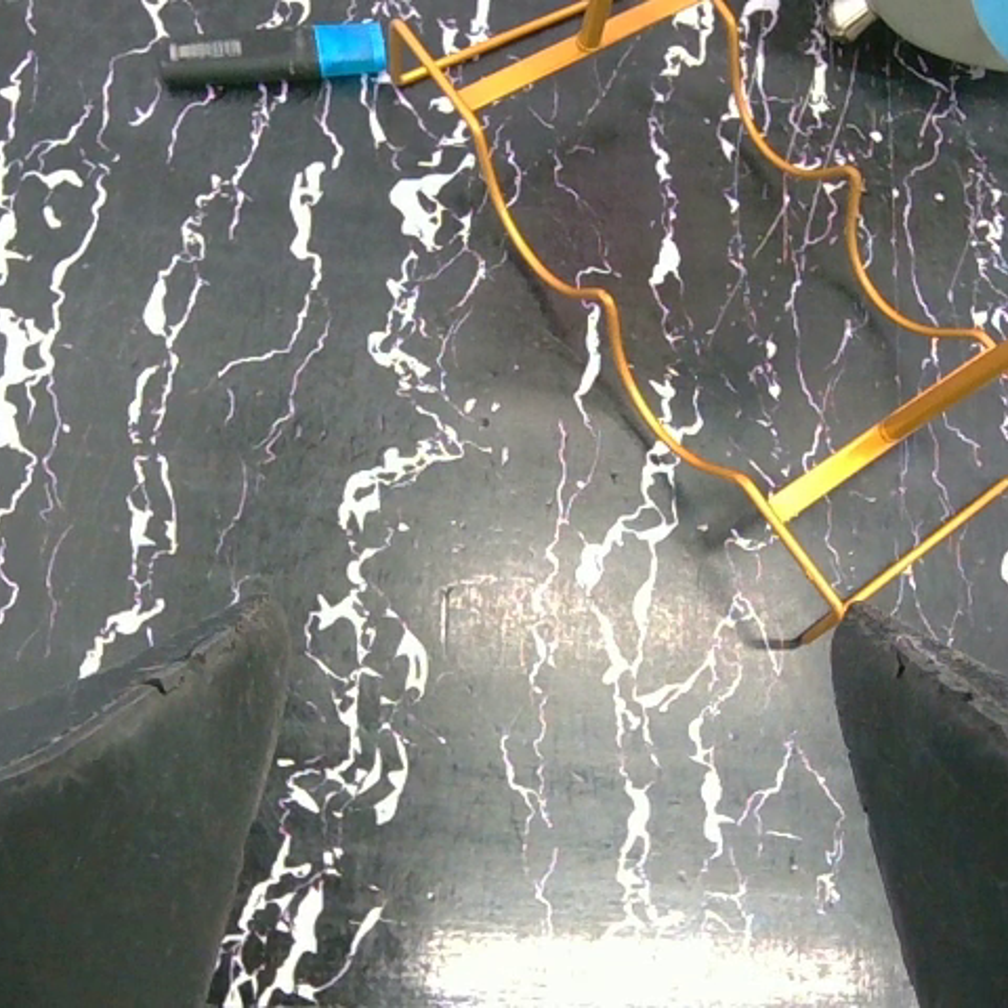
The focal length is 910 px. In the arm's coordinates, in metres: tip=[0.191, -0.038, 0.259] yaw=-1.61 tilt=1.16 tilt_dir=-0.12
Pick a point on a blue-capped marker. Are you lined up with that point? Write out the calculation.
Blue-capped marker: pixel (318, 51)
Spot straight below the gripper: (453, 714)
Gap right in the picture: about -0.079 m
Gap up in the picture: about 0.309 m
Picture right, in the arm's axes = (cos(yaw), sin(yaw)) = (cos(-1.61), sin(-1.61)) = (-0.039, -0.999)
Picture up, in the arm's axes = (-sin(yaw), cos(yaw)) = (0.999, -0.039)
Move = gap right * picture right + gap up * picture up = -0.079 * (-0.039, -0.999) + 0.309 * (0.999, -0.039) = (0.312, 0.067) m
Target = tip + move = (0.191, -0.038) + (0.312, 0.067) = (0.503, 0.029) m
Distance to move = sqrt(0.312^2 + 0.067^2) = 0.319 m
Lined up (within 0.02 m)? 0.319 >= 0.02, so no
